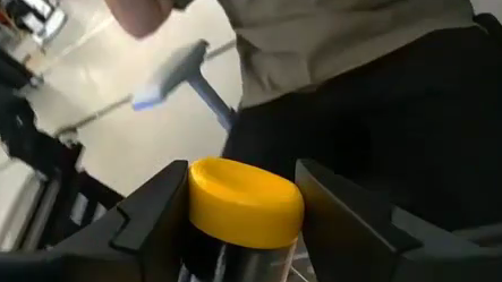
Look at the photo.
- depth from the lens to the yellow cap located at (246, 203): 0.086 metres.
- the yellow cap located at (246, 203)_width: 0.029 metres.
